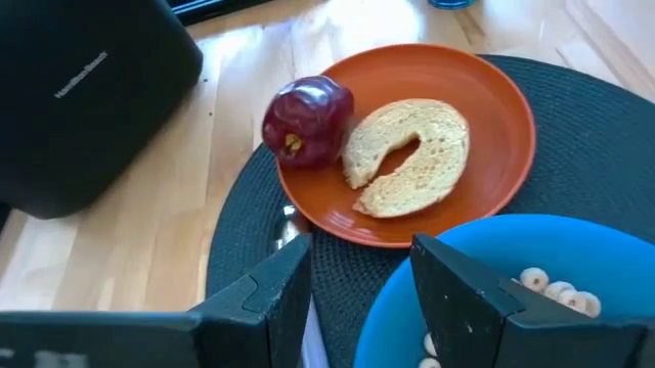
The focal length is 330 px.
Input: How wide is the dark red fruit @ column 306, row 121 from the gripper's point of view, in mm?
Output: 60mm wide.
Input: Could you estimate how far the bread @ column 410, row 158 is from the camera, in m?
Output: Maybe 0.247m.
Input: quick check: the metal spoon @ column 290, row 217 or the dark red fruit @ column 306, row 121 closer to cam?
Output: Looks like the dark red fruit.
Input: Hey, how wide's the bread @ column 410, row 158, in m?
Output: Close to 0.097m.
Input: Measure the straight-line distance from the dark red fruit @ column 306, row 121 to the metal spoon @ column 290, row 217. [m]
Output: Estimated: 0.087m.
